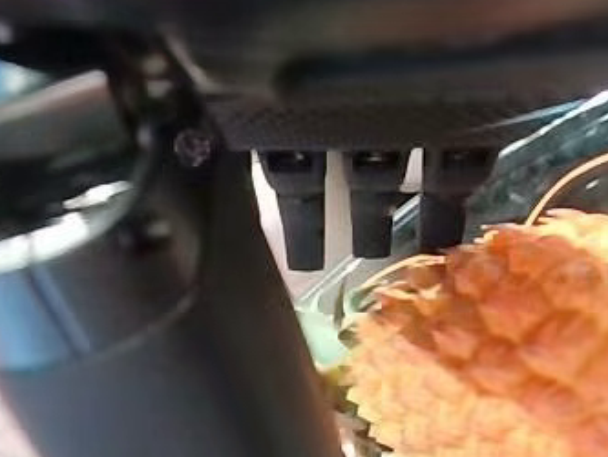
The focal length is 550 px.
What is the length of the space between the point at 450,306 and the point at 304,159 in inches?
1.94

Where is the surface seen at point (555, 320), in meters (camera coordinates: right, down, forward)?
(0.060, 0.022, 0.128)

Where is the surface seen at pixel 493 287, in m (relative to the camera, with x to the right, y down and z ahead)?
(0.045, 0.014, 0.129)

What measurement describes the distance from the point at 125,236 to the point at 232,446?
26mm

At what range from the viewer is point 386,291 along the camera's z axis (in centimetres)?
14.0

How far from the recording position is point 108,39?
5.2cm

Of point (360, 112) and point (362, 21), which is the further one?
point (360, 112)

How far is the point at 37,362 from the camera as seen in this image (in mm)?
50

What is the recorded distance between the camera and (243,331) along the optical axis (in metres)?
0.06

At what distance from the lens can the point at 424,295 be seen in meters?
0.13

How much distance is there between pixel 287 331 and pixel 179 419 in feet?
0.06

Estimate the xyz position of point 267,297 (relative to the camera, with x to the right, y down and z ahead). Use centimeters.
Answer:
(-0.5, 0.8, 6.5)

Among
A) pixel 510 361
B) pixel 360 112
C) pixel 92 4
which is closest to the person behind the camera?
pixel 92 4

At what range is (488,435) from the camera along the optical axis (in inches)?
4.89

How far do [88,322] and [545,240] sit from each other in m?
0.12

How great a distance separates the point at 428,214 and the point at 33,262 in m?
0.10

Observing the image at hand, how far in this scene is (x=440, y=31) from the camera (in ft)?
0.17

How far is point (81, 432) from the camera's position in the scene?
0.174 ft

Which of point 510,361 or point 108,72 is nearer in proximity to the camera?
point 108,72

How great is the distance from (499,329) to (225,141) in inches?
3.41

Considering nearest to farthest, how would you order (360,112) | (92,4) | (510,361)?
(92,4), (360,112), (510,361)

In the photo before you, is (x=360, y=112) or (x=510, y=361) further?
(x=510, y=361)

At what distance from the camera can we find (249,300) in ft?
0.20
